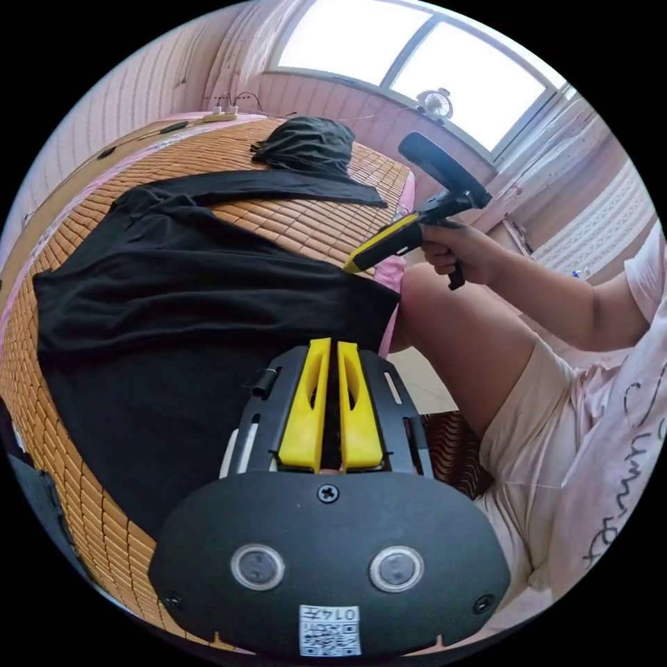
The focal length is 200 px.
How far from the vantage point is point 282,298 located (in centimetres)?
19.3

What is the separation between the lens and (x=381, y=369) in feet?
0.32

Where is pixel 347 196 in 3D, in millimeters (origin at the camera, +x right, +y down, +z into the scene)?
(19, -285, 332)

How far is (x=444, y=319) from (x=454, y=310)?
20 millimetres

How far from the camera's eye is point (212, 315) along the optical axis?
6.62 inches

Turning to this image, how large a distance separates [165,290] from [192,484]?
0.19 m

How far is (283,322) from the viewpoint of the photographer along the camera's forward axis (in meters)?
0.18

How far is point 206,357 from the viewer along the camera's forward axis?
0.15m

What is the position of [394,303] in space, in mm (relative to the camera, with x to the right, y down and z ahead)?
(73, -46, 245)

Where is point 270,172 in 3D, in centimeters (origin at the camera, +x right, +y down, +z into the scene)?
(-13.4, -33.3, 29.3)

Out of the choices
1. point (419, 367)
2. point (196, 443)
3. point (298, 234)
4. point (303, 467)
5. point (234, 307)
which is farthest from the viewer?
point (419, 367)

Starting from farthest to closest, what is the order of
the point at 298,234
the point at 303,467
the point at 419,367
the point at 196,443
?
the point at 419,367 > the point at 298,234 > the point at 196,443 > the point at 303,467

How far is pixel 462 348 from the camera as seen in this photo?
24.8 cm

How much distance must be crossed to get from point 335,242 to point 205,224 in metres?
0.18

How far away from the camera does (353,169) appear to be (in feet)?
1.41

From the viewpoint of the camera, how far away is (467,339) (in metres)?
0.24

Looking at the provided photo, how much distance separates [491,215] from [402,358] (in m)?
1.15

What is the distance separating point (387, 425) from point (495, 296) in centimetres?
30.3

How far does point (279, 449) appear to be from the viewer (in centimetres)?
6.1

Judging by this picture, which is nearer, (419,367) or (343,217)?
(343,217)

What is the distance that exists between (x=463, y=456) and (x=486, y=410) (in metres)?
0.09

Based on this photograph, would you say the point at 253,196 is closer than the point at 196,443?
No
